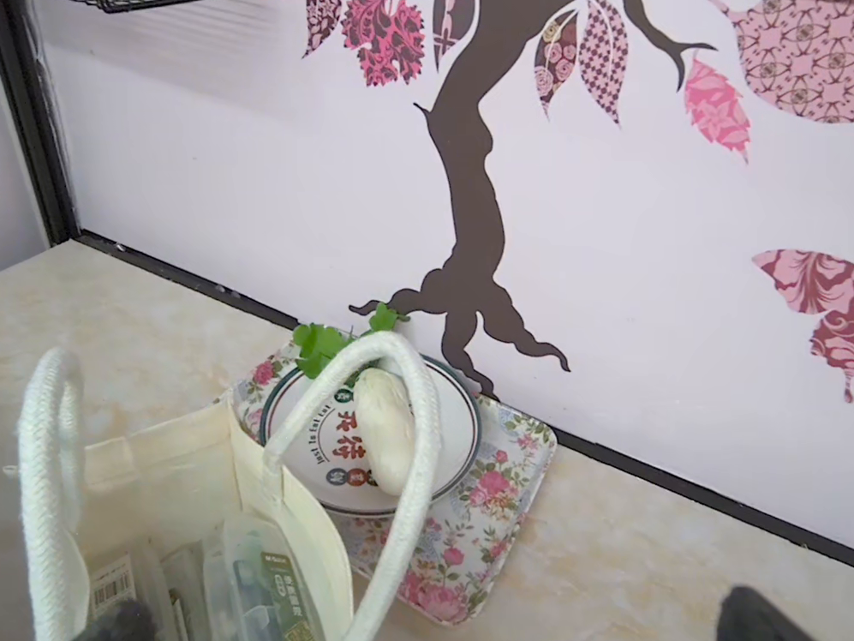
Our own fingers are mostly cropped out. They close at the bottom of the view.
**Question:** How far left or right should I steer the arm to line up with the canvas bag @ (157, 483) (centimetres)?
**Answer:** Approximately 18.0 cm to the left.

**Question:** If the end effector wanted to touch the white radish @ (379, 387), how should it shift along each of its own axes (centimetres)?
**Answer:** Using the gripper's own axes, the move from the fingertips to the white radish @ (379, 387) is 5.5 cm to the left, 21.2 cm down and 37.6 cm forward.

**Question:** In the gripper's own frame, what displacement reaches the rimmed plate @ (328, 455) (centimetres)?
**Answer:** Shift 9.9 cm to the left, 25.4 cm down and 33.9 cm forward.

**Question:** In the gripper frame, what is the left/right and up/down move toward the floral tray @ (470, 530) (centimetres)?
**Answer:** Aligning the claw with the floral tray @ (470, 530) in the gripper frame takes 2.5 cm to the right and 28.0 cm down.

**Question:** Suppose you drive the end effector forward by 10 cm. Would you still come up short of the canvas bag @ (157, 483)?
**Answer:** Yep.

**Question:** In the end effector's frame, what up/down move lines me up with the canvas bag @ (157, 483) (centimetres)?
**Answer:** The up/down move of the end effector in its own frame that lines it up with the canvas bag @ (157, 483) is 17.2 cm down.

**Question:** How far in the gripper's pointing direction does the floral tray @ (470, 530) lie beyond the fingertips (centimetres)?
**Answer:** 28.3 cm forward.

